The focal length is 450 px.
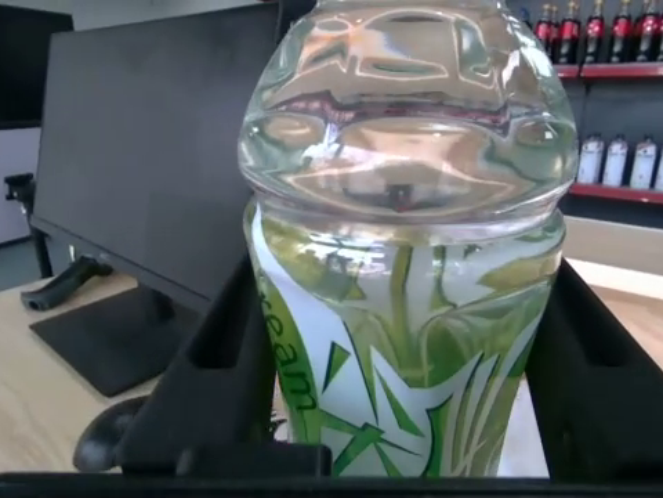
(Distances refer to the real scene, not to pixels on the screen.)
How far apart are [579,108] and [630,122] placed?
0.610 feet

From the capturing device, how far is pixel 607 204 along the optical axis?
160.5cm

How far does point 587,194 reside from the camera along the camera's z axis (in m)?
1.599

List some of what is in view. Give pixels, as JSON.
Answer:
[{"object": "green bottle", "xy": [405, 277]}]

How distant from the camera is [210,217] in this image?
0.298 m

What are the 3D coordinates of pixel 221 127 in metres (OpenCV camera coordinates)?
(-0.068, -0.076, 0.290)

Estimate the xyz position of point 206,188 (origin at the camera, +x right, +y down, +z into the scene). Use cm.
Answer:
(-8.0, -3.9, 30.0)

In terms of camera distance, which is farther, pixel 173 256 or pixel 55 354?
pixel 55 354

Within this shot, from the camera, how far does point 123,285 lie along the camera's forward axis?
2.000 ft

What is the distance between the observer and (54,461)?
344mm

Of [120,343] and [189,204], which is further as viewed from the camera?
[120,343]

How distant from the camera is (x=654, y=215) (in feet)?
4.992

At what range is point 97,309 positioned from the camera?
542 mm

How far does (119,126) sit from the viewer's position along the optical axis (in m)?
0.391

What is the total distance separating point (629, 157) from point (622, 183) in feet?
0.341

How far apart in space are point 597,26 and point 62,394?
69.86 inches
